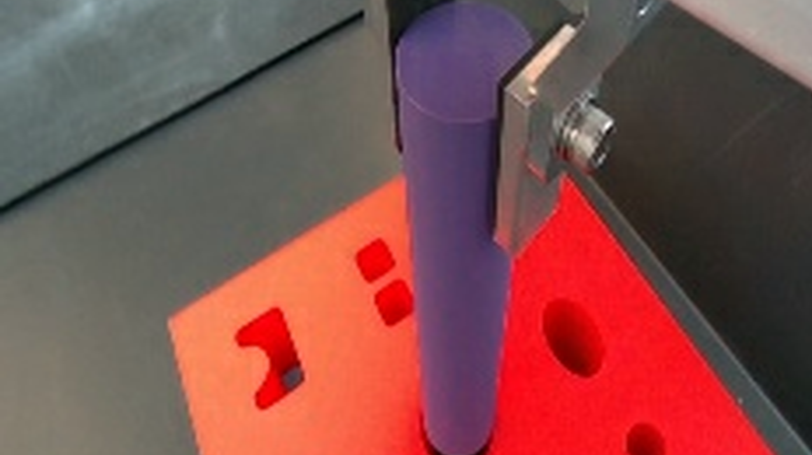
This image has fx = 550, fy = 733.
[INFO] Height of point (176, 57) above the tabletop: 0.026 meters
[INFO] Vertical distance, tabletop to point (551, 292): 0.049 meters
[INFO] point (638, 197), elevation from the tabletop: 0.017 meters
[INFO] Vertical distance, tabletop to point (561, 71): 0.219 meters
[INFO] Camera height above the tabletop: 0.294 meters
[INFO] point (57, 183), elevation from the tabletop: 0.000 meters
